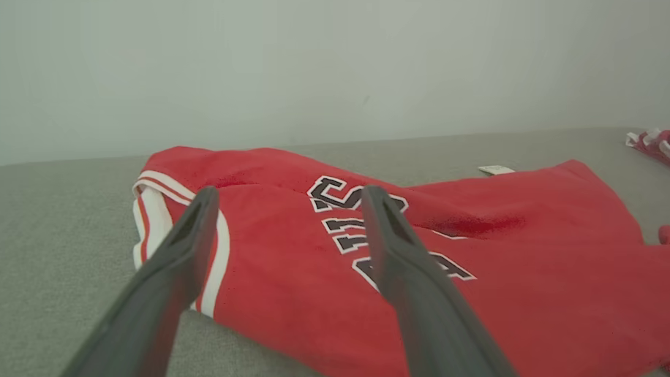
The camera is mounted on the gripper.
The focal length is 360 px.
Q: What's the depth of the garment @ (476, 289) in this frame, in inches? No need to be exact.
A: I'd say 9 inches.
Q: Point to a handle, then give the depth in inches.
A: This image doesn't seem to have a handle in it.
